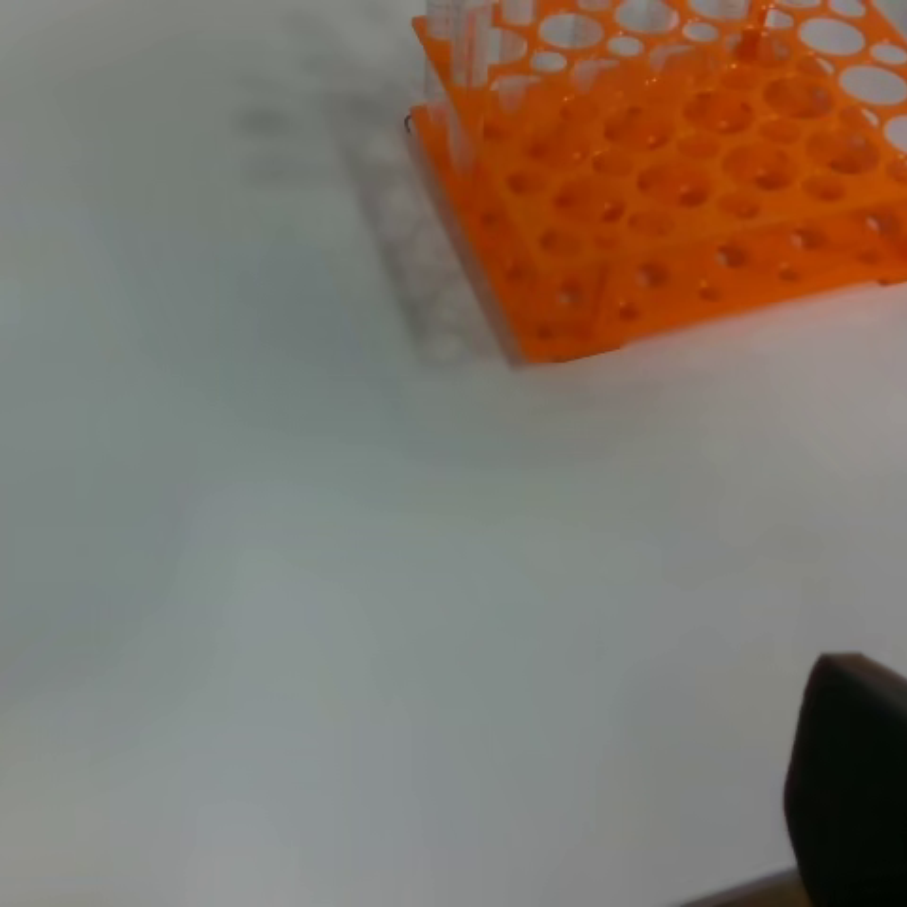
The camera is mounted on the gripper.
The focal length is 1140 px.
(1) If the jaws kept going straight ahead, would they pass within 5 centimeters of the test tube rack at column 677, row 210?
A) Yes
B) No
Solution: B
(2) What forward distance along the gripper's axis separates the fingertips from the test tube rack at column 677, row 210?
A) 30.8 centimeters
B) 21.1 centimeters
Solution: A
